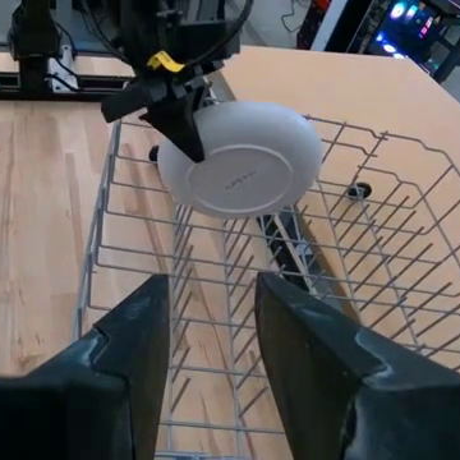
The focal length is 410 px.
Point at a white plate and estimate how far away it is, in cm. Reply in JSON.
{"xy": [243, 161], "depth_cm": 46.2}
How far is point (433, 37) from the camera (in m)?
2.709
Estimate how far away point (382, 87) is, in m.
1.192
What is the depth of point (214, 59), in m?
0.391
